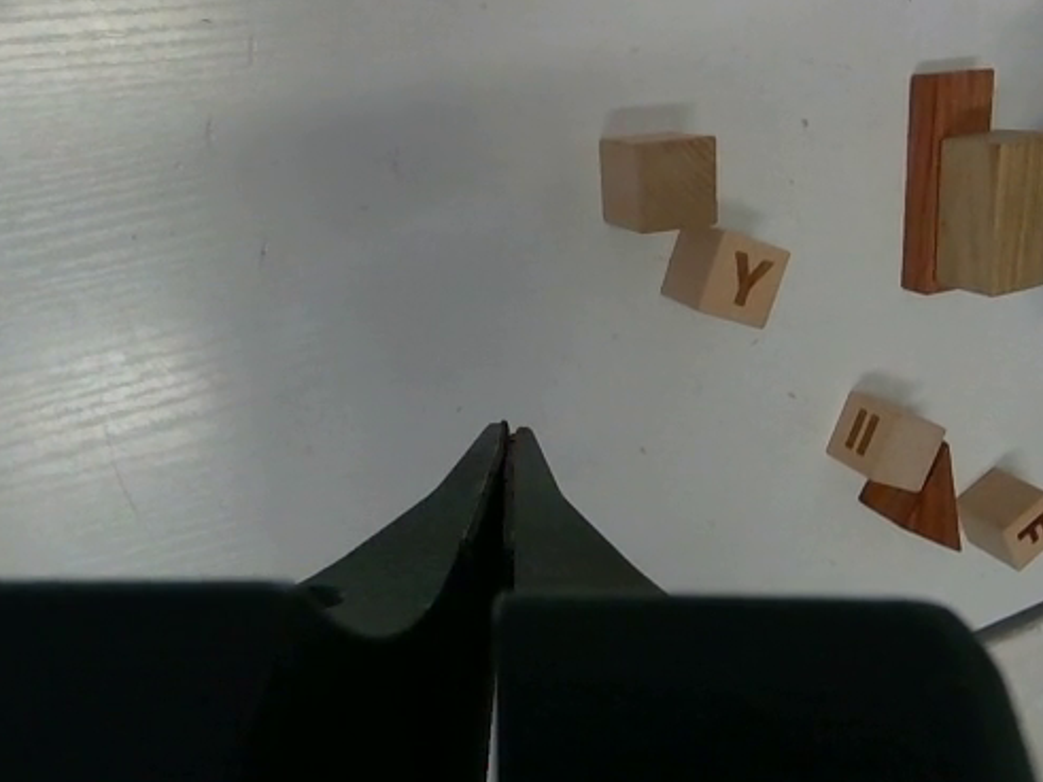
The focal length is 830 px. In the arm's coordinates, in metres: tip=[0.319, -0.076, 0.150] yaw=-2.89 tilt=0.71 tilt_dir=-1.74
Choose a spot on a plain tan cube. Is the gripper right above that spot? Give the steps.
Plain tan cube: pixel (657, 177)
Where the gripper would land: (380, 297)
Offset right in the picture ≈ 0.088 m
Offset up in the picture ≈ 0.041 m
Picture right, in the arm's axes = (cos(yaw), sin(yaw)) = (cos(-2.89), sin(-2.89)) = (-0.969, -0.249)
Picture up, in the arm's axes = (-sin(yaw), cos(yaw)) = (0.249, -0.969)
Move = offset right × picture right + offset up × picture up = 0.088 × (-0.969, -0.249) + 0.041 × (0.249, -0.969) = (-0.075, -0.062) m
Target = tip + move = (0.319, -0.076) + (-0.075, -0.062) = (0.244, -0.138) m
Distance to move = √((-0.075)² + (-0.062)²) = 0.097 m
Lined up (within 0.02 m)? 0.097 ≥ 0.02, so no
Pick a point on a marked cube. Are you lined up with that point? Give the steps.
Marked cube: pixel (1012, 519)
Where the gripper would land: (380, 297)
Offset right in the picture ≈ 0.284 m
Offset up in the picture ≈ -0.114 m
Picture right, in the arm's axes = (cos(yaw), sin(yaw)) = (cos(-2.89), sin(-2.89)) = (-0.969, -0.249)
Picture up, in the arm's axes = (-sin(yaw), cos(yaw)) = (0.249, -0.969)
Move = offset right × picture right + offset up × picture up = 0.284 × (-0.969, -0.249) + (-0.114) × (0.249, -0.969) = (-0.304, 0.040) m
Target = tip + move = (0.319, -0.076) + (-0.304, 0.040) = (0.015, -0.036) m
Distance to move = √((-0.304)² + 0.040²) = 0.307 m
Lined up (within 0.02 m)? 0.307 ≥ 0.02, so no
